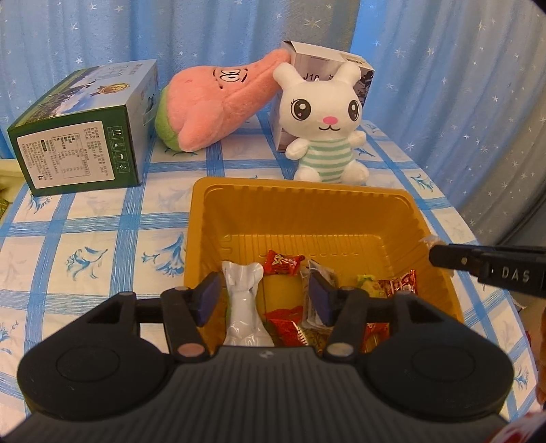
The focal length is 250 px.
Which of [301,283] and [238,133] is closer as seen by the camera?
[301,283]

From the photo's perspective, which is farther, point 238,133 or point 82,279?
point 238,133

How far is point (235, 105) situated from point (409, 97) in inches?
19.89

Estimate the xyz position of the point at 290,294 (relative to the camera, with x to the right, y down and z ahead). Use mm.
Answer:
(26, 85, 264)

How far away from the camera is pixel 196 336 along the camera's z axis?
6.6 cm

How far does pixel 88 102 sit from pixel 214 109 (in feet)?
0.60

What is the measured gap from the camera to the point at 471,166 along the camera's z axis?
0.73 metres

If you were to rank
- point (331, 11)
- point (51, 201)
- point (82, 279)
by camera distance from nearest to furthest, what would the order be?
1. point (82, 279)
2. point (51, 201)
3. point (331, 11)

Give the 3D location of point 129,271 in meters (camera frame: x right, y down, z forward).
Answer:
(-0.153, 0.062, 0.251)

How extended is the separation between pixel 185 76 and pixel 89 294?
1.128 feet

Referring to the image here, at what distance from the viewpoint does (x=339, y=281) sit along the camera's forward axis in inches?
11.16

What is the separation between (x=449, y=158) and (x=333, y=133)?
0.67 m

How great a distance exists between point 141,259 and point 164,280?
40 millimetres

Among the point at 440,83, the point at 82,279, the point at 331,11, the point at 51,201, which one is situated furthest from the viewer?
the point at 440,83

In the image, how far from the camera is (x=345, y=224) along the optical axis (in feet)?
1.04

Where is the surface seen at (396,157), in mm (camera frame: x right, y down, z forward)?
(293, -132, 512)

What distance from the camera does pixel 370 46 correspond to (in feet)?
1.65

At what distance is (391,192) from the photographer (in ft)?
0.98

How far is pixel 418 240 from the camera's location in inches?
10.74

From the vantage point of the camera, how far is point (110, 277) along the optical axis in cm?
24.0

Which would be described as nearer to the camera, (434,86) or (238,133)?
(238,133)

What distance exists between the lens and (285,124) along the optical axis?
344mm

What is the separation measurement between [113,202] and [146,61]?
313mm
